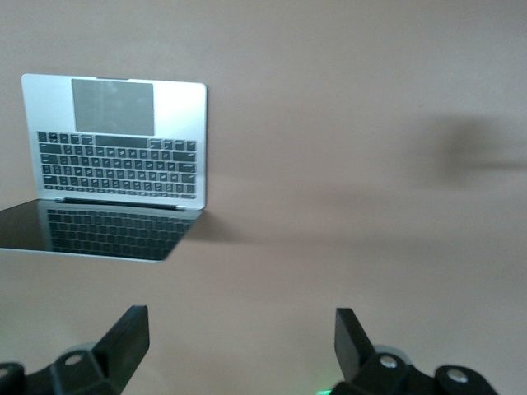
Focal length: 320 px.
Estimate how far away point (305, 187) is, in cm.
55.3
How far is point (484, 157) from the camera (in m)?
0.531
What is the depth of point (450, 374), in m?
0.096
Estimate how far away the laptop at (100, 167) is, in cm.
56.6
